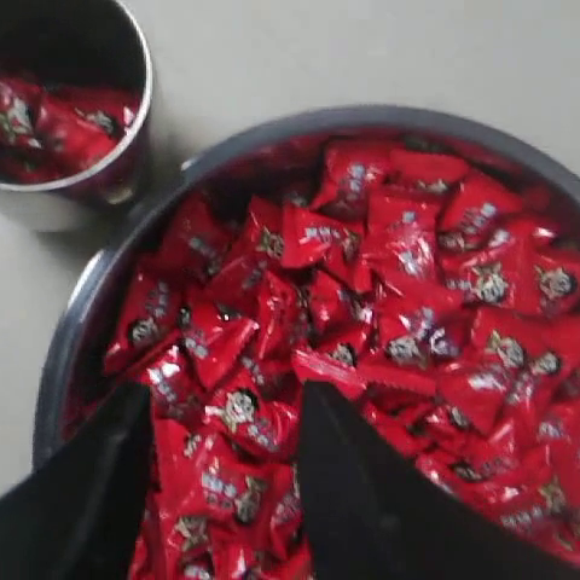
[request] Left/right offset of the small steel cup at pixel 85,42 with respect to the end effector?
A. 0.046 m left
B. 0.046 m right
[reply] A
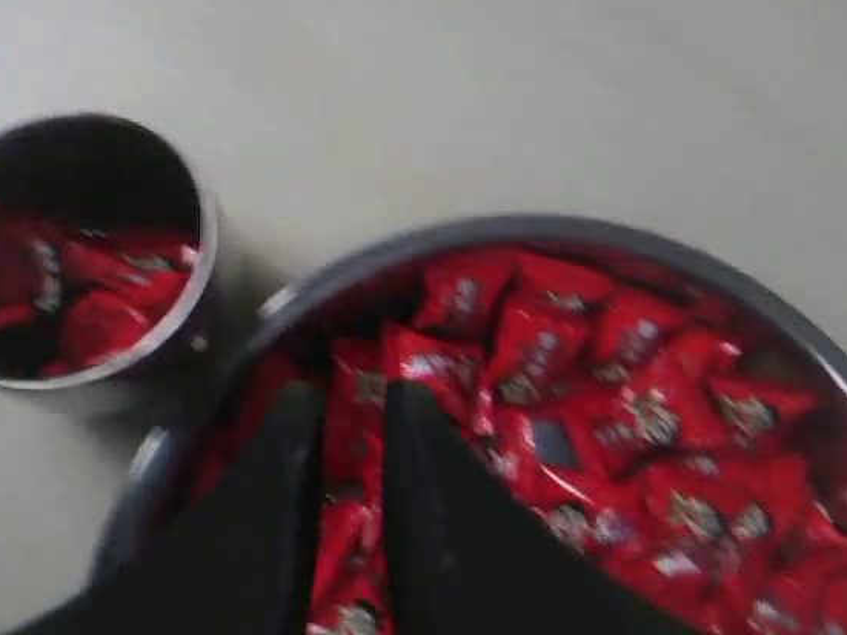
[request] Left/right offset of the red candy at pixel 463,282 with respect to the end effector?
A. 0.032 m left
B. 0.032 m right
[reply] B
